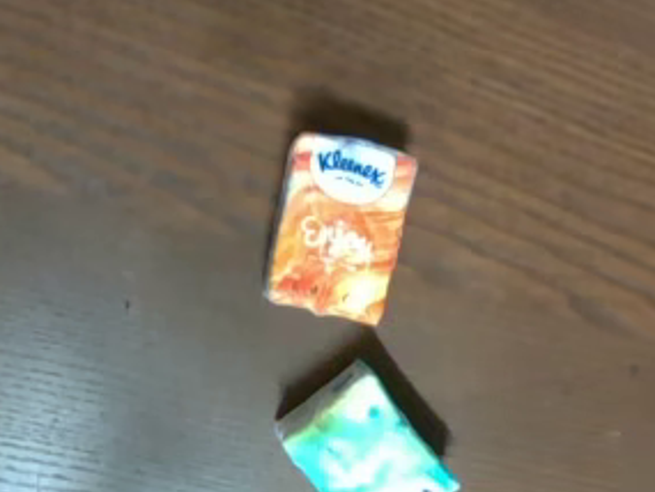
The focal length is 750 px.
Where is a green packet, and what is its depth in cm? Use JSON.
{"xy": [373, 467], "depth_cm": 33.4}
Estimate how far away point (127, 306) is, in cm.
33.3
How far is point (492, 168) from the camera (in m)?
0.354
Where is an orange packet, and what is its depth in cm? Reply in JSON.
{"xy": [352, 178], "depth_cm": 31.1}
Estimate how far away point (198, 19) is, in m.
0.317
